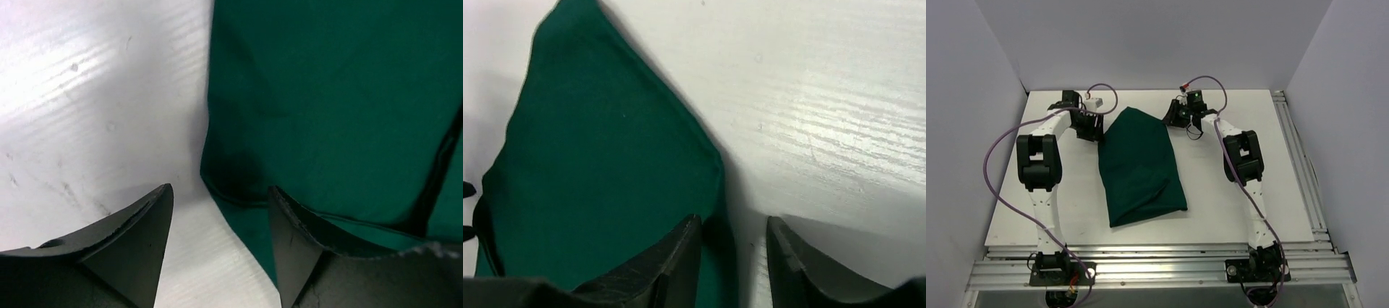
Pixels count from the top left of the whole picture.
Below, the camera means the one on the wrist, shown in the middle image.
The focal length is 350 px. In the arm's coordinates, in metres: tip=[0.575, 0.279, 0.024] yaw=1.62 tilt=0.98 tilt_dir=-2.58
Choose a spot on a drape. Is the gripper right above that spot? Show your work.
Drape: at (602, 158)
Spot straight below the gripper: (739, 221)
Offset right in the image: about -0.097 m
Offset up in the image: about 0.028 m
Image right, in the arm's axes = (cos(yaw), sin(yaw)) = (cos(1.62), sin(1.62)) = (-0.049, 0.999)
Image up, in the arm's axes = (-sin(yaw), cos(yaw)) = (-0.999, -0.049)
Move = offset right * image right + offset up * image up = -0.097 * (-0.049, 0.999) + 0.028 * (-0.999, -0.049) = (-0.023, -0.098) m
New position = tip + move = (0.575, 0.279) + (-0.023, -0.098) = (0.552, 0.181) m
Distance to move = sqrt((-0.023)^2 + (-0.098)^2) = 0.101 m
Lined up (within 0.02 m)? 0.101 >= 0.02, so no
